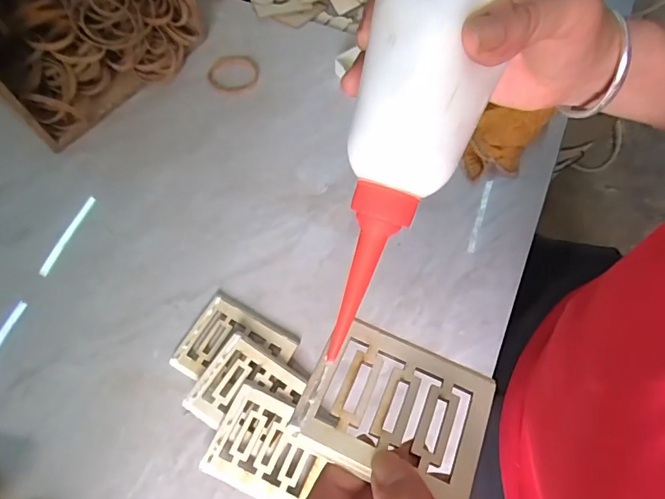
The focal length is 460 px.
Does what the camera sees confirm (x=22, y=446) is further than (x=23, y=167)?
No

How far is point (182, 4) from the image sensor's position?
18.67 inches

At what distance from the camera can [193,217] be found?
40.9 cm

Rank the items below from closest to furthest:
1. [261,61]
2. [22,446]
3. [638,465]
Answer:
[638,465] → [22,446] → [261,61]

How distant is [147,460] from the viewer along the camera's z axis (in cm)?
33.4

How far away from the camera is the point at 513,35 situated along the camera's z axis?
179mm

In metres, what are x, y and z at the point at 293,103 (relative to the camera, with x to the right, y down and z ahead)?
(-0.040, -0.148, 0.461)

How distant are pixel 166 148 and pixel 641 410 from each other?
0.424 meters

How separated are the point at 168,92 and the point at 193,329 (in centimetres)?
25.7

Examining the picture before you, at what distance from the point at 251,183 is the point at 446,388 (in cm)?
27.9

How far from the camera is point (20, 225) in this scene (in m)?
0.414

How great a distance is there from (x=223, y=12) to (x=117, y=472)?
0.478 metres

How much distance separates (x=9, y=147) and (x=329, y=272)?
0.354 metres

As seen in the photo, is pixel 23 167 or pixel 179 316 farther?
pixel 23 167

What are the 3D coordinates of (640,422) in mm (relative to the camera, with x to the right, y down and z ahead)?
(130, 73, 193)

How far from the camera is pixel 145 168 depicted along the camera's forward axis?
1.426 ft

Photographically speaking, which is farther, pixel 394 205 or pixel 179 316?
pixel 179 316

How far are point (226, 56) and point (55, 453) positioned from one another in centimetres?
40.0

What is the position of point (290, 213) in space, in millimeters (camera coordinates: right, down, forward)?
(-39, -33, 415)

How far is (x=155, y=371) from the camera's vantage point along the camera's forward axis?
36.1cm

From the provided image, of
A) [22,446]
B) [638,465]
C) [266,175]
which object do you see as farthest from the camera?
[266,175]

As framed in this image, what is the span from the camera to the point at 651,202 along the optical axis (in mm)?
1232

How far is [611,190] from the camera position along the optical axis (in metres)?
1.233
